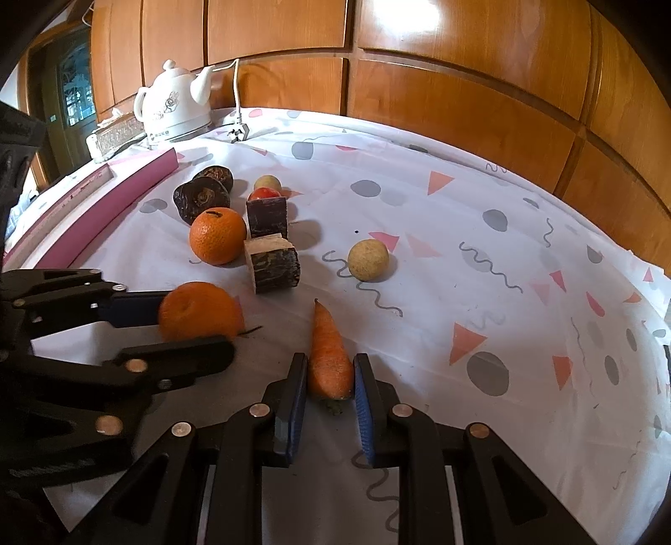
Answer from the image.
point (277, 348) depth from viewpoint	12.8 cm
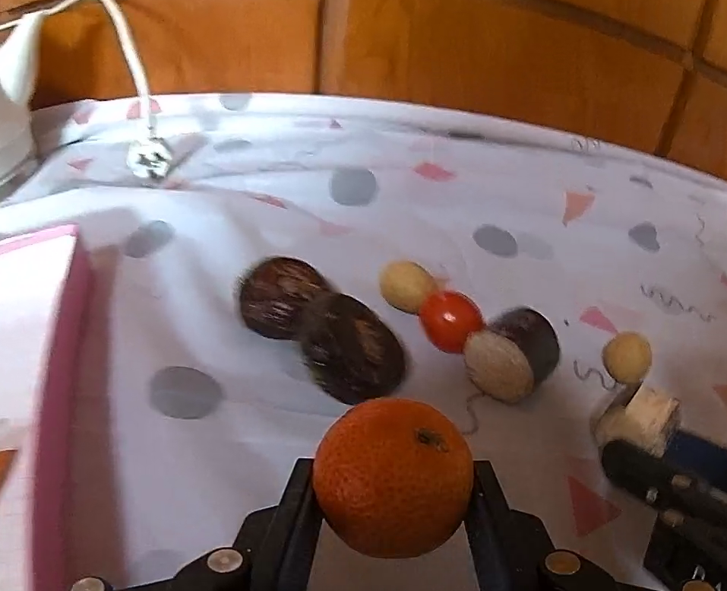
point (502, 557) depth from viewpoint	7.6 cm
